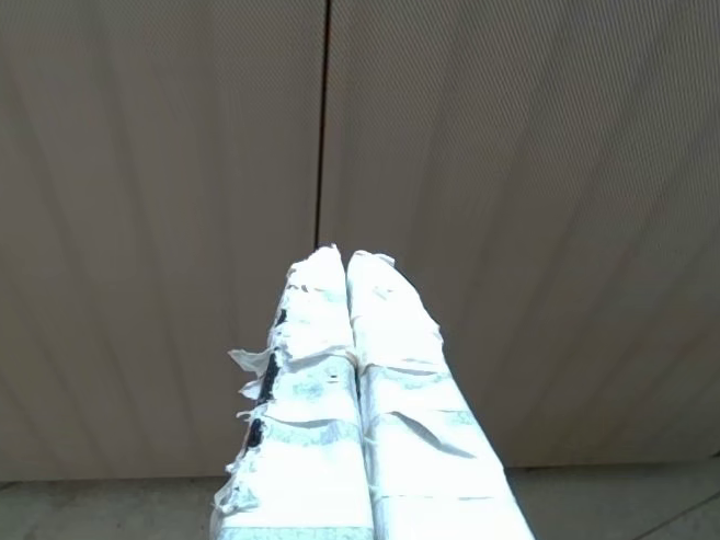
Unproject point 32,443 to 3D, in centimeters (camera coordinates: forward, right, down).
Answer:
(61.6, -30.0, 15.8)

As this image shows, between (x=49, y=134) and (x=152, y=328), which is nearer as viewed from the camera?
(x=49, y=134)

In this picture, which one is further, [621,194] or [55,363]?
[55,363]

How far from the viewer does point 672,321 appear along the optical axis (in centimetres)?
54.2

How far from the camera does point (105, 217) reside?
390mm

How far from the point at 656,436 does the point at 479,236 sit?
1.328ft

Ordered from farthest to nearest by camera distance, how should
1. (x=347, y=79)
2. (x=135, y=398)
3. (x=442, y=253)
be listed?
(x=135, y=398)
(x=442, y=253)
(x=347, y=79)

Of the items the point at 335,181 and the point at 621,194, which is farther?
the point at 621,194

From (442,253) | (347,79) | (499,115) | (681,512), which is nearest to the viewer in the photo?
(347,79)

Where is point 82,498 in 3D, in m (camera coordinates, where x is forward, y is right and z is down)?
(0.745, -0.307, 0.253)

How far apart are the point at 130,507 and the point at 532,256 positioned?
20.85 inches

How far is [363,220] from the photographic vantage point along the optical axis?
1.365 ft

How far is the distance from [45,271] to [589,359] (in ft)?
1.352

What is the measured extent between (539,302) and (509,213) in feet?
0.342

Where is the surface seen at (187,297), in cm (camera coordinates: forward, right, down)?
(45.8, -11.3, 1.8)

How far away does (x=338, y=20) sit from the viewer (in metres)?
0.310

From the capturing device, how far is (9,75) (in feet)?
1.027

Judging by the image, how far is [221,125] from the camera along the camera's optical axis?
0.348 m

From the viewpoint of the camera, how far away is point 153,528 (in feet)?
2.407

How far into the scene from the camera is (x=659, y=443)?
29.16 inches

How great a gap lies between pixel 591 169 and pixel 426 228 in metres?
0.093

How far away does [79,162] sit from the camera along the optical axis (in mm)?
358

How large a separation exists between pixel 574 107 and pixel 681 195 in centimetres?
10.5
